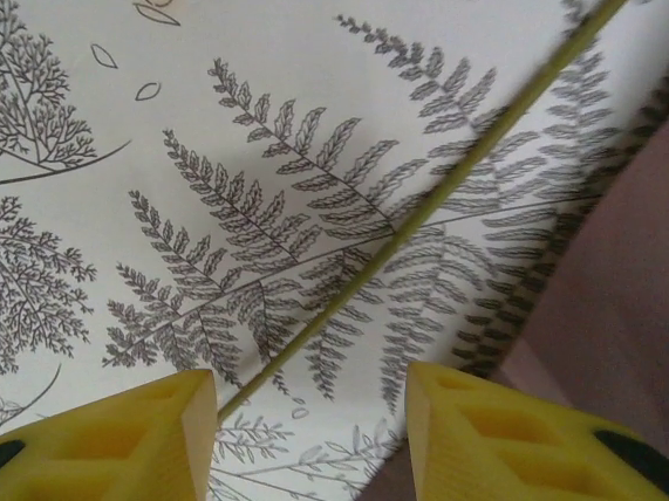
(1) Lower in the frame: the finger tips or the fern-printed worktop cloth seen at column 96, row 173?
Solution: the finger tips
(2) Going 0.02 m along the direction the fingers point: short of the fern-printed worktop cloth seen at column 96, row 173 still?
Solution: yes
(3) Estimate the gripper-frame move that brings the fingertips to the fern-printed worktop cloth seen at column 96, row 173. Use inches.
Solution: left 2.0, up 1.3, forward 1.4
